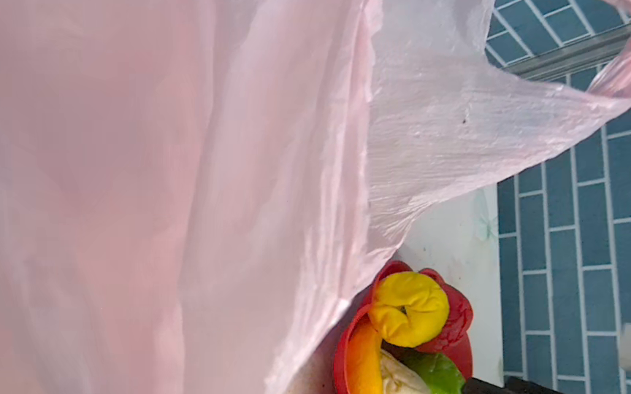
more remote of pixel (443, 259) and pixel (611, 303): pixel (611, 303)
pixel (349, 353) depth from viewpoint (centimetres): 45.8
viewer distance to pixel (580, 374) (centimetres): 83.6
